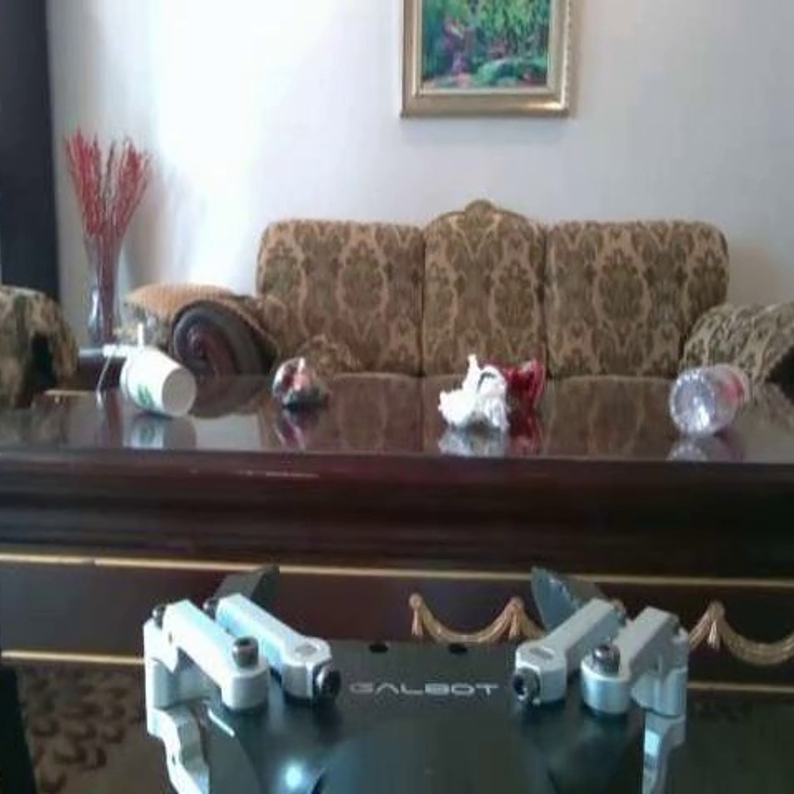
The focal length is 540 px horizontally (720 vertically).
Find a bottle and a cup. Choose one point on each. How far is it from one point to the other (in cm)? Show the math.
Bottle: pixel (708, 396), depth ≈ 64.0 cm
Cup: pixel (157, 384), depth ≈ 74.8 cm
Gap across the image ≈ 70.3 cm
Depth gap = 74.8 − 64.0 = 10.8 cm
Total distance = √(gap across the image² + depth gap²) = √(70.3² + 10.8²) = 71.1 cm
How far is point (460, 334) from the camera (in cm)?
230.8
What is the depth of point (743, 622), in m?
0.586
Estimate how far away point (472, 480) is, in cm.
55.9
